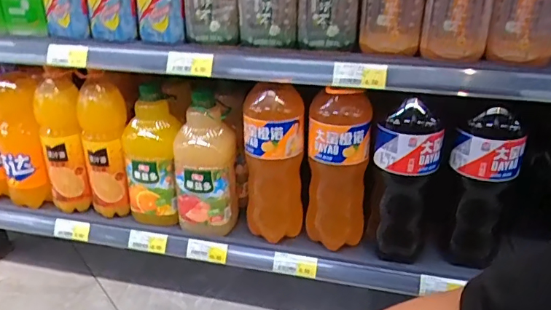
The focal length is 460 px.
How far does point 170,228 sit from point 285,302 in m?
0.288

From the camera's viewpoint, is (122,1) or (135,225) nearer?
(122,1)

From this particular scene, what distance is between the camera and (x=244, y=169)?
0.965m

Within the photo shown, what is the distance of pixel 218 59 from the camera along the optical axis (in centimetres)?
78.4

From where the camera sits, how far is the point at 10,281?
109.7 cm

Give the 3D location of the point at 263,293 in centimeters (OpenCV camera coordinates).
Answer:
(-2.5, 29.2, 97.9)

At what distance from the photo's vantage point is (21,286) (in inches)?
42.98

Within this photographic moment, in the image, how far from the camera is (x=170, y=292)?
3.529 ft

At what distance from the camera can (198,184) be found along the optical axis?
0.889 m

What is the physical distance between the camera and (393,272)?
0.842m

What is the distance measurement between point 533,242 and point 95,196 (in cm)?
88.9

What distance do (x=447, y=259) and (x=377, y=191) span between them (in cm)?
20.6

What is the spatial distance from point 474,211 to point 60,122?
812mm

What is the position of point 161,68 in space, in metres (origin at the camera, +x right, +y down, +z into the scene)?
(-0.202, -0.153, 0.823)

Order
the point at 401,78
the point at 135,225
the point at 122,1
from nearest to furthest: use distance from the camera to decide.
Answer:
the point at 401,78 → the point at 122,1 → the point at 135,225

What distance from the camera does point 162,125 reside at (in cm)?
90.8

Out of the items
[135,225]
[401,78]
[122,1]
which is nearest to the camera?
[401,78]

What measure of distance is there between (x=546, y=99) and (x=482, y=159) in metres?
0.124

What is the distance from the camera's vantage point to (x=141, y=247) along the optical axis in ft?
3.192

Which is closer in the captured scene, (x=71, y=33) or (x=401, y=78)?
(x=401, y=78)

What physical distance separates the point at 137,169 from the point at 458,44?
0.627 metres

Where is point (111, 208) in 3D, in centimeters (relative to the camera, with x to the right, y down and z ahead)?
(-35.6, 11.6, 100.8)
